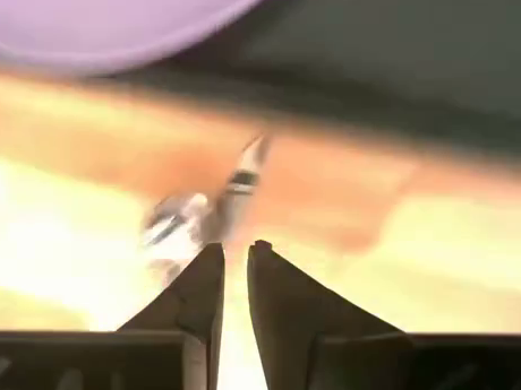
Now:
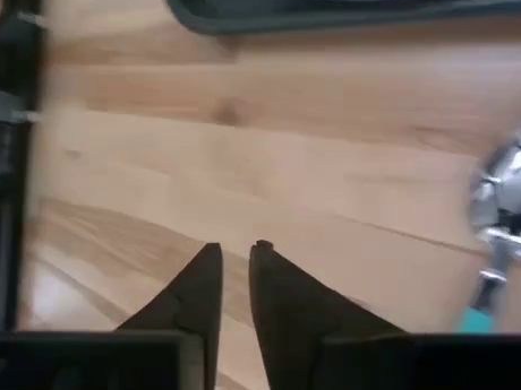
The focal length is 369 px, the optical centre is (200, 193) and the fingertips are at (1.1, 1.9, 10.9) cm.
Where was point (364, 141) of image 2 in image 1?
[58, 178]
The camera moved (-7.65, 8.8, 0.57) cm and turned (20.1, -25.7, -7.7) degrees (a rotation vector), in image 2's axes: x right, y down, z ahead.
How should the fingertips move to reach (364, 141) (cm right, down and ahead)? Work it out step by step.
Same point in image 1: (58, 178)
Lens distortion: small
Corrected for the turn = (58, 178) rotated by (-20.1, 25.7, 7.7) degrees = (223, 302)
Parallax in y = 302 - 141 = 161 px
Pixels from centre = 302 - 193 = 109 px
Depth = (focal length × move down - pixels from centre × move ahead) / parallax = (369 × 8.8 - 109 × 0.57) / 161 = (3247.2 - 62.13) / 161 = 3185.07 / 161 = 19.8 cm
Right of the camera = (x - centre x) × depth / focal length = (364 - 200) × 19.8 / 369 = 8.8 cm
Down from the camera = (y - centre y) × depth / focal length = (141 - 193) × 19.8 / 369 = -2.8 cm
From the fingertips = (right, down, depth) - fingertips = (8.8, -2.8, 19.8) - (1.1, 1.9, 10.9) = (7.7, -4.7, 8.9) cm
Between the fingers? no
